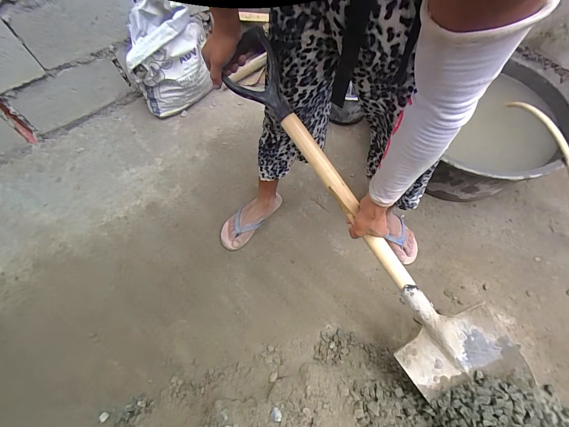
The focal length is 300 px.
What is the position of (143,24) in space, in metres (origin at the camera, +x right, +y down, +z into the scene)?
(-0.560, -0.750, 1.172)

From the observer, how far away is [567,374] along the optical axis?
2.771 ft

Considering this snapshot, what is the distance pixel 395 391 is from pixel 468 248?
57.1 cm

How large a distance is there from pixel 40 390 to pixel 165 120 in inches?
41.96

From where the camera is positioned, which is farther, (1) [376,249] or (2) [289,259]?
(2) [289,259]

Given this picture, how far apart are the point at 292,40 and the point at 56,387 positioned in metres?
1.12

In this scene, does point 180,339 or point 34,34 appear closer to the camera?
point 180,339

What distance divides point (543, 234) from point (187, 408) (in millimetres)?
1290

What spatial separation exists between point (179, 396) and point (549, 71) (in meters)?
1.71

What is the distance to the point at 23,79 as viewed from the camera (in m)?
1.13

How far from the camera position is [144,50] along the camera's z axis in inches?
43.07

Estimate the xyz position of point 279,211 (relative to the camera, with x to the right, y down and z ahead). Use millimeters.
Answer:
(-20, -9, 1103)

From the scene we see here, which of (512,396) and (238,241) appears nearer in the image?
(512,396)

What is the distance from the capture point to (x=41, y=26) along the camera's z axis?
104.0 cm

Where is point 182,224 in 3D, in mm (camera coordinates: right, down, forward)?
(-377, 40, 1094)

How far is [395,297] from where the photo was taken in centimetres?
93.0

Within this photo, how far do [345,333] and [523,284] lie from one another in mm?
614

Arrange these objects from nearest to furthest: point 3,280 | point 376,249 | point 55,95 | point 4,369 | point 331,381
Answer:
1. point 376,249
2. point 331,381
3. point 4,369
4. point 3,280
5. point 55,95

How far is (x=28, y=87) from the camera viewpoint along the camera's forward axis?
3.789 ft

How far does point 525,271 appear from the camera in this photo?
98.8cm

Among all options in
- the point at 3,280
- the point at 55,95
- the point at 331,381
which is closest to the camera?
the point at 331,381

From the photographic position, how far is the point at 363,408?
27.52 inches

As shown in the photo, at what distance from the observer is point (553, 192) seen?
1125mm
